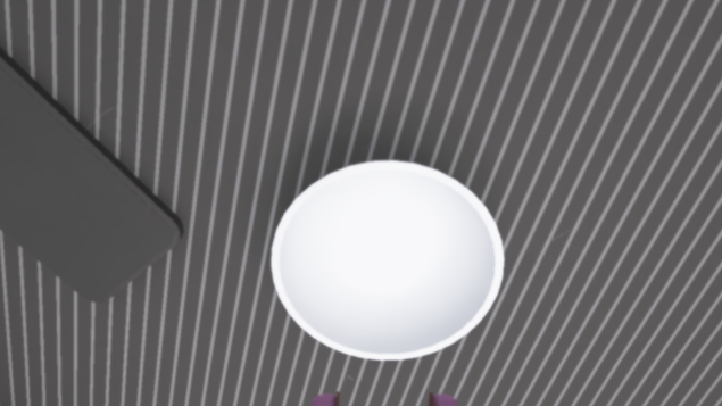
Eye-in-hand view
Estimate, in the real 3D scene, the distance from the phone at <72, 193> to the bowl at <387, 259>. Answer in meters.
About 0.143 meters

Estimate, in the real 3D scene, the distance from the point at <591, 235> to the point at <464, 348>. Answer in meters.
About 0.085 meters

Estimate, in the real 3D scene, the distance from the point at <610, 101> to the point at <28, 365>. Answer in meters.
About 0.321 meters

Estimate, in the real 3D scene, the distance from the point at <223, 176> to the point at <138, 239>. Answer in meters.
About 0.050 meters

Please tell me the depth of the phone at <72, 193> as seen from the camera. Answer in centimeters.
About 21.0 centimeters

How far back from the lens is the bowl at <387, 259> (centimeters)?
About 22.3 centimeters

